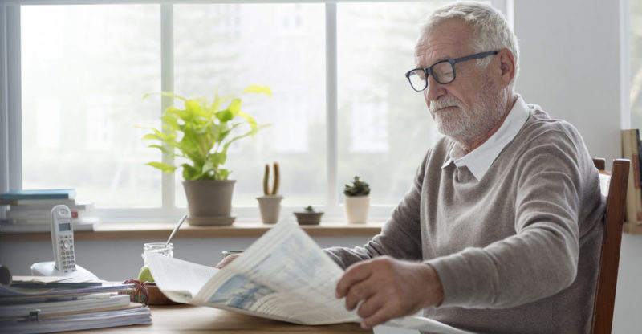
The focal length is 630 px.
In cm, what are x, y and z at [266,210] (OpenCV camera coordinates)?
(-23, 19, 266)

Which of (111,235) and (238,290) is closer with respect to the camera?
(238,290)

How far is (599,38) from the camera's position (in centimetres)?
258

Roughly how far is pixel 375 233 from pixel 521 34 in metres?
1.02

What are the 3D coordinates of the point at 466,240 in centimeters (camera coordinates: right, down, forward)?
(33, 17, 141)

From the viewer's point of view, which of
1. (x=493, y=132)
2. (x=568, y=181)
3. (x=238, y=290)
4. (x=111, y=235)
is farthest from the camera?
(x=111, y=235)

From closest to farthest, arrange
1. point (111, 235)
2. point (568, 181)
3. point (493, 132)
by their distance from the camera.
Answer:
point (568, 181)
point (493, 132)
point (111, 235)

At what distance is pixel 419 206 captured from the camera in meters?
1.67

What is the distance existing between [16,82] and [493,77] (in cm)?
220

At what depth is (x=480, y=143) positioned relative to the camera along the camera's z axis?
1521 millimetres

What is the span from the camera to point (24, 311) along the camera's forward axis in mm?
1029

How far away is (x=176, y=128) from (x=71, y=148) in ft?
1.99

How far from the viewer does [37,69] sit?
2842mm

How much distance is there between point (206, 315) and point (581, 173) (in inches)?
30.7

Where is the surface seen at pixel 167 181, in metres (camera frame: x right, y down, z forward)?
(-0.70, 0.07, 2.85)

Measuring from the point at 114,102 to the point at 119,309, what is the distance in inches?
75.9

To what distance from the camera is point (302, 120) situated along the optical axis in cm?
287

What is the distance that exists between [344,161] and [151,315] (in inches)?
70.5

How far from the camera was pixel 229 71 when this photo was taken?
113 inches

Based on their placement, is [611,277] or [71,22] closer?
[611,277]

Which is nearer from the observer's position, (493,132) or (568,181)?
(568,181)

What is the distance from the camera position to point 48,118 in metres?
2.85

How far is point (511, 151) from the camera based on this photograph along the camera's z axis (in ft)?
4.48
